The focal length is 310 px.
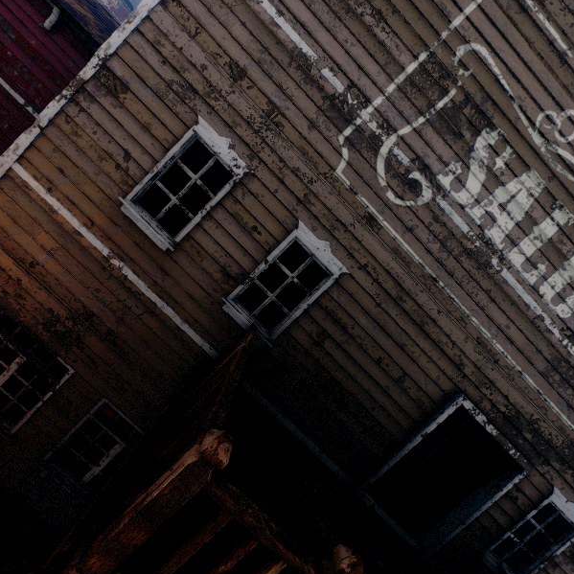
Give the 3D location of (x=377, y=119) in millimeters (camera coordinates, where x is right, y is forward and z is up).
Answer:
(1282, 4332, 2378)

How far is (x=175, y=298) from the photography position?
15.1ft

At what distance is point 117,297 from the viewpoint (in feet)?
15.0

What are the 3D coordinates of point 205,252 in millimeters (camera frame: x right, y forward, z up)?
(-1194, 4535, 509)

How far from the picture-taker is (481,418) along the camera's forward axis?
472cm

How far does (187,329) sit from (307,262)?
81.4 inches

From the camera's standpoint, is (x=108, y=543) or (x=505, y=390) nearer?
(x=108, y=543)

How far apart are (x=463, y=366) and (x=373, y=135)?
12.3ft

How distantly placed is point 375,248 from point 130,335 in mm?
3891

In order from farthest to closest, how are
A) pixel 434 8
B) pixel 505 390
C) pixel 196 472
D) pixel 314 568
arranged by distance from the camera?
pixel 505 390 > pixel 434 8 > pixel 314 568 > pixel 196 472

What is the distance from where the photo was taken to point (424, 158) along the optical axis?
4.39 meters

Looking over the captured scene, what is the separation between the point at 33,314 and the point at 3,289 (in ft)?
1.81

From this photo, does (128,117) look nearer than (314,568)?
No

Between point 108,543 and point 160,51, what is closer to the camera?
point 108,543

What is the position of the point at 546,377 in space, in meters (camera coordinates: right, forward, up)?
(4.10, 4.77, -1.42)

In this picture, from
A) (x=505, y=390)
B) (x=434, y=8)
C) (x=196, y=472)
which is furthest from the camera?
(x=505, y=390)

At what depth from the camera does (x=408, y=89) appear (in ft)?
14.1

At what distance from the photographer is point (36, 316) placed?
4.61m

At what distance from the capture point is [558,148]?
4.38 meters

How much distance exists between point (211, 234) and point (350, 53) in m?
3.16

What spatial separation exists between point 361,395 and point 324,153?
12.1 feet

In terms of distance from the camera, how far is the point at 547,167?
174 inches

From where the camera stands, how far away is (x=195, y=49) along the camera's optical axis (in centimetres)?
420
